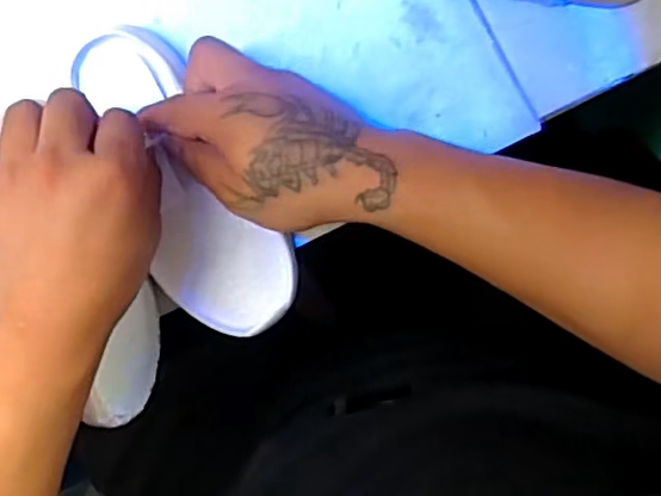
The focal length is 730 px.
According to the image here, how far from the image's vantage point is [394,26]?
1.511 ft

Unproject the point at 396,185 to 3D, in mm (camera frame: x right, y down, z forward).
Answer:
(33, -33, 374)

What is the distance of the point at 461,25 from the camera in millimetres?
460

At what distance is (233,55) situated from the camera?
1.364 ft

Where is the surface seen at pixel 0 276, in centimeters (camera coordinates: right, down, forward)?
(-16.8, 1.3, 37.3)

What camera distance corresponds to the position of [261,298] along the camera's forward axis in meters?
0.457

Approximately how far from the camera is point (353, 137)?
1.274ft

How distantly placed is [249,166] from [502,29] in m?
0.195

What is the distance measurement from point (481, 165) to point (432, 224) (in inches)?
1.58

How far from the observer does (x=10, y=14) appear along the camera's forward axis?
0.482 metres

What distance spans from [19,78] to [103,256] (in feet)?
0.652

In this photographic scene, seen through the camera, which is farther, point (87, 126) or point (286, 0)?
point (286, 0)

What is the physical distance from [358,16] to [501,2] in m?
0.091

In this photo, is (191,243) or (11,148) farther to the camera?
(191,243)

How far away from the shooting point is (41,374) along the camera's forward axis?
357 millimetres

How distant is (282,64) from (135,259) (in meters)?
0.165

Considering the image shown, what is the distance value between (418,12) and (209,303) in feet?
0.745

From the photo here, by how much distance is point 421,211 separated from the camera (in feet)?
1.229

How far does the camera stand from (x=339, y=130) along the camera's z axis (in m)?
0.389

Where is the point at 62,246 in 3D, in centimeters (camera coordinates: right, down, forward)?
(-13.2, -0.2, 36.1)
